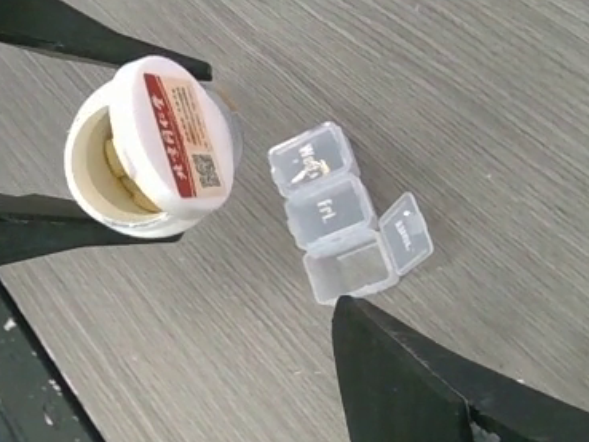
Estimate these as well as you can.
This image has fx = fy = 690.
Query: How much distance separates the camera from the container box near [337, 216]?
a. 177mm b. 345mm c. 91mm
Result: b
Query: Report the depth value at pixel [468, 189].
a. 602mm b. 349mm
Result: b
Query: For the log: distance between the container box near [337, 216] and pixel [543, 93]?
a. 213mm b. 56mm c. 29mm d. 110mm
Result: d
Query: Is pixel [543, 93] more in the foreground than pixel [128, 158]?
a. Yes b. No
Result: b
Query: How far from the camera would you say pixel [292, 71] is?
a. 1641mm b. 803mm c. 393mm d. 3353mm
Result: c
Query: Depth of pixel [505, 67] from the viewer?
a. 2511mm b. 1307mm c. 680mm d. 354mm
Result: d
